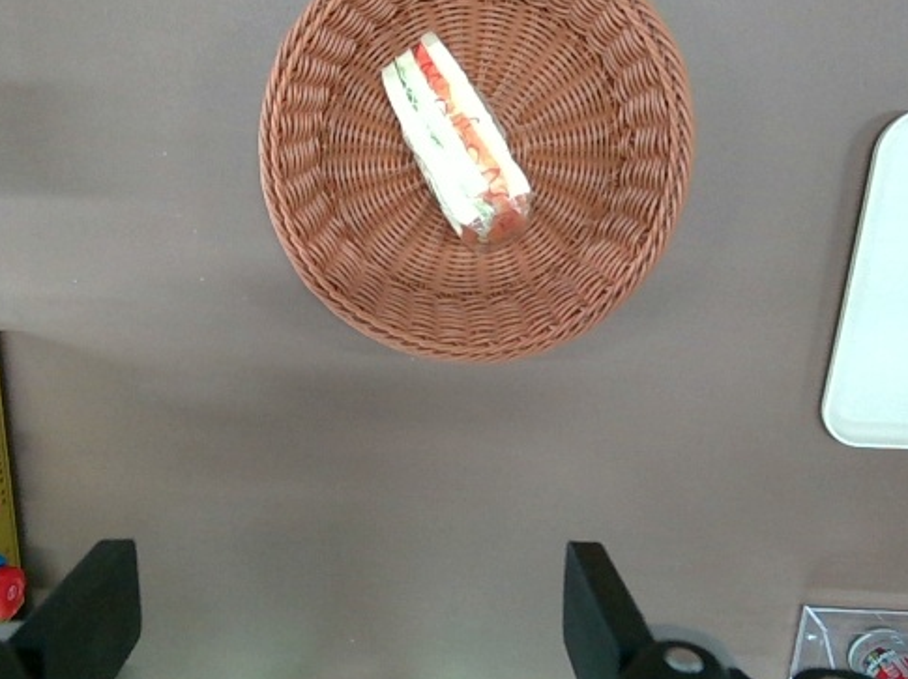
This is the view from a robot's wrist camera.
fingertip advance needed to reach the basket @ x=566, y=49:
380 mm.
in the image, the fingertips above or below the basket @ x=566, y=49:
Below.
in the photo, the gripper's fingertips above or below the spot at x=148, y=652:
Above.
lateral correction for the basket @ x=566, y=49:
Right by 123 mm.
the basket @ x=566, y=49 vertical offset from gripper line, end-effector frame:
Up by 182 mm.
